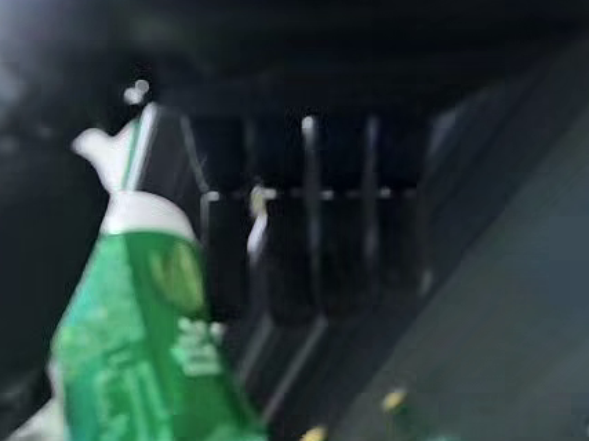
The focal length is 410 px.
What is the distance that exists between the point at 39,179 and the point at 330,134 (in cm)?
5.5

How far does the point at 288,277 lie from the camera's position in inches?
4.15

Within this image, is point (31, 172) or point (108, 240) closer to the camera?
point (31, 172)

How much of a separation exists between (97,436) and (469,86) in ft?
0.307

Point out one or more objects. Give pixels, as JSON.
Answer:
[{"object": "pouch", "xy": [151, 372]}]

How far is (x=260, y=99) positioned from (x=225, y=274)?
0.053 meters

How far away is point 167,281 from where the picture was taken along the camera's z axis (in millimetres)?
100

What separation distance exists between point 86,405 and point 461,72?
0.307 ft

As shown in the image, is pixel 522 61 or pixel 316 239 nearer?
pixel 522 61

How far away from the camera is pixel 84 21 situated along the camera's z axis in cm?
4.9

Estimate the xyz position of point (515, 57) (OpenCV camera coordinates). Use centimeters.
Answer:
(3.2, -2.4, 5.8)

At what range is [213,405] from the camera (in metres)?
0.088

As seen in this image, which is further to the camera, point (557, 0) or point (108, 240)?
point (108, 240)

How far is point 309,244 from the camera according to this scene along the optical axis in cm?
10.9

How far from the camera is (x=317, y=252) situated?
0.352ft

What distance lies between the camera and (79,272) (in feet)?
0.206

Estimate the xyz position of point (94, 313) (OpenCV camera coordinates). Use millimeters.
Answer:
(-43, 20, 94)

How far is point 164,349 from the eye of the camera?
91mm
